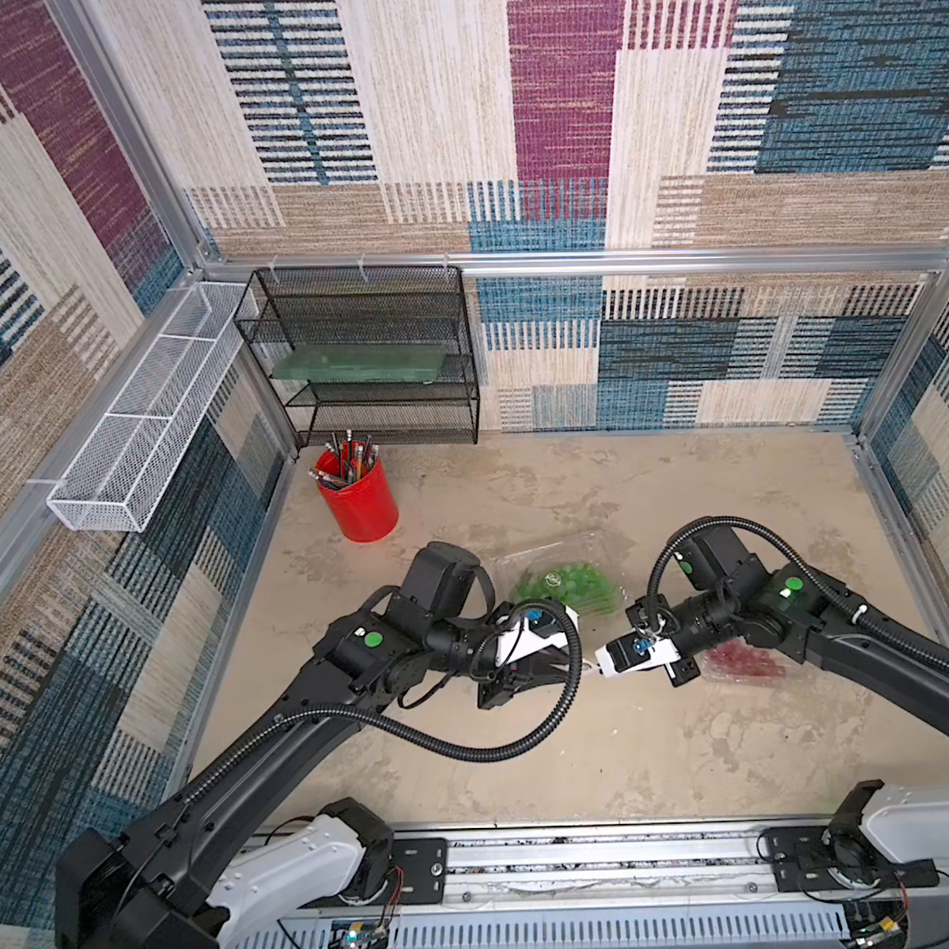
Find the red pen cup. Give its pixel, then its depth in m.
(353, 483), 0.972 m
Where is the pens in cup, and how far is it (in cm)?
(347, 463), 101.1 cm
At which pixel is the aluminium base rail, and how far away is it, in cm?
(703, 885), 74.1 cm
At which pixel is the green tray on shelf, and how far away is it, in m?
(318, 363), 1.000 m
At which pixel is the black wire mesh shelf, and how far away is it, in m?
(345, 349), 1.092 m
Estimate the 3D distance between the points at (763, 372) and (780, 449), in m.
0.160
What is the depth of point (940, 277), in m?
0.977
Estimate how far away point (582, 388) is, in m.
1.198
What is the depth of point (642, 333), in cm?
109.8
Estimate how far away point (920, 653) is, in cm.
48.5
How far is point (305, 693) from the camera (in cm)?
49.2
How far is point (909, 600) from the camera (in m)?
1.000
